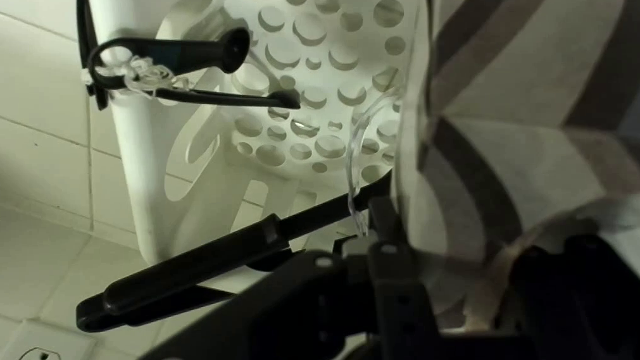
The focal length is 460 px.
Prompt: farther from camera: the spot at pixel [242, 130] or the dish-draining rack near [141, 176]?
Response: spot at pixel [242, 130]

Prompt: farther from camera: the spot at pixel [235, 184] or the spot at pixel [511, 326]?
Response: spot at pixel [235, 184]

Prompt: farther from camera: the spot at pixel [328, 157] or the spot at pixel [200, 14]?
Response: spot at pixel [328, 157]

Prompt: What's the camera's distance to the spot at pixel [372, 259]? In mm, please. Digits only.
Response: 124

